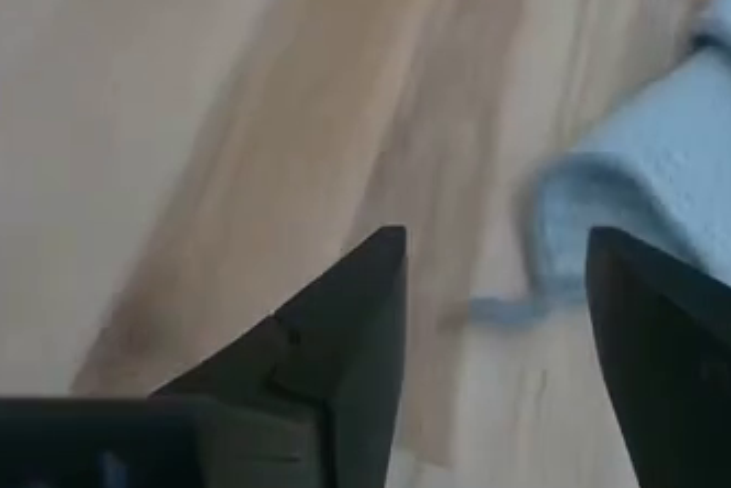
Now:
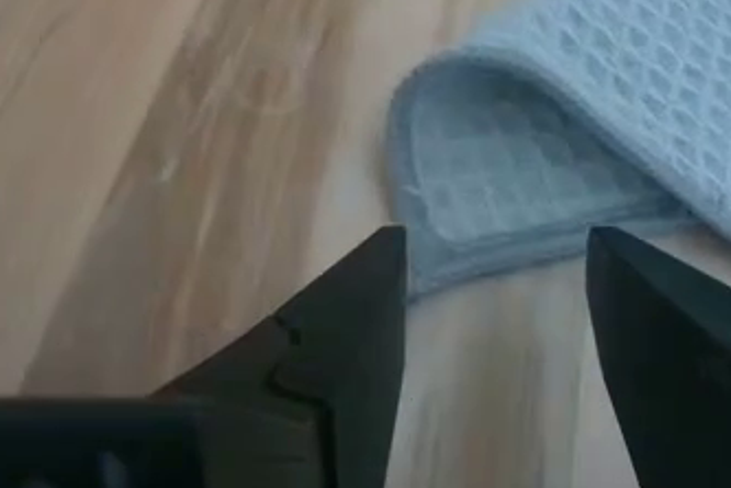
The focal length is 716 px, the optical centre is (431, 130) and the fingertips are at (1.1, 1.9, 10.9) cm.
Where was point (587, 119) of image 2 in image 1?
[655, 207]
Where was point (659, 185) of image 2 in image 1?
[691, 255]
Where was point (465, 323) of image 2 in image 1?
[569, 335]
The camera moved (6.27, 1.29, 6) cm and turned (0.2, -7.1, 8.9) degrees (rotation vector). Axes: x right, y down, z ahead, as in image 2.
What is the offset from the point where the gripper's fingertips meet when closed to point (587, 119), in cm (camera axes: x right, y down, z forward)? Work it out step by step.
Same point in image 1: (655, 207)
Lens distortion: small
With the camera's turn undone = (655, 207) rotated by (-0.2, 7.1, -8.9) degrees = (767, 169)
Disparity in x = 767 − 587 = 180 px
Pixels from centre = 767 − 431 = 336 px
Depth = (focal length × move right − pixels from centre × move ahead) / disparity = (716 × 6.27 − 336 × 6) / 180 = (4489.32 − 2016) / 180 = 2473.32 / 180 = 13.7 cm
Right of the camera = (x − centre x) × depth / focal length = (587 − 431) × 13.7 / 716 = 3.0 cm
Down from the camera = (y − centre y) × depth / focal length = (119 − 130) × 13.7 / 716 = -0.2 cm
From the fingertips = (right, down, depth) − fingertips = (3.0, -0.2, 13.7) − (1.1, 1.9, 10.9) = (1.9, -2.1, 2.8) cm
Is that point where the fingertips would close? no
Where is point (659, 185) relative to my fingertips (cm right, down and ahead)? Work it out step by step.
Same point in image 1: (691, 255)
Lens distortion: small
With the camera's turn undone = (691, 255) rotated by (-0.2, 7.1, -8.9) degrees = (814, 213)
Disparity in x = 814 − 659 = 155 px
Pixels from centre = 814 − 431 = 383 px
Depth = (focal length × move right − pixels from centre × move ahead) / disparity = (716 × 6.27 − 383 × 6) / 155 = (4489.32 − 2298) / 155 = 2191.32 / 155 = 14.1 cm
Right of the camera = (x − centre x) × depth / focal length = (659 − 431) × 14.1 / 716 = 4.5 cm
Down from the camera = (y − centre y) × depth / focal length = (185 − 130) × 14.1 / 716 = 1.1 cm
From the fingertips = (right, down, depth) − fingertips = (4.5, 1.1, 14.1) − (1.1, 1.9, 10.9) = (3.4, -0.8, 3.2) cm
Is that point where the fingertips would close? no
